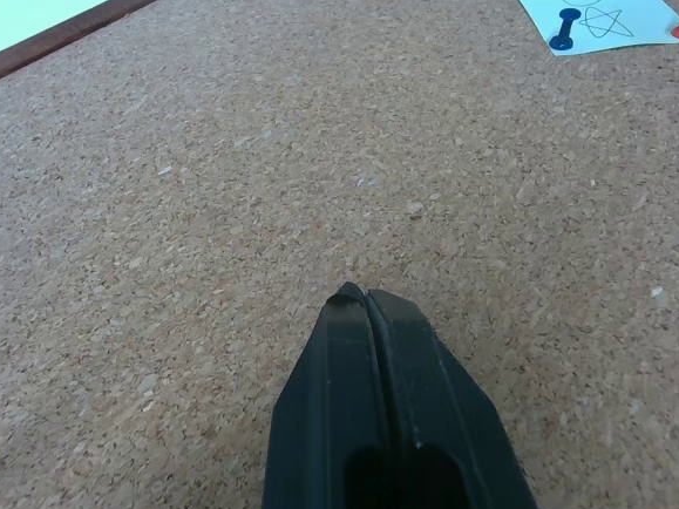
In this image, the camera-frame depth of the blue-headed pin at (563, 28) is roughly 6.5 inches.
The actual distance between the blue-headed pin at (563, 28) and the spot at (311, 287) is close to 5.3 inches.
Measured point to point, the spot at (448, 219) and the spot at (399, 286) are 1.0 inches apart.
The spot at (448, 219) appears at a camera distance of 4.8 inches.
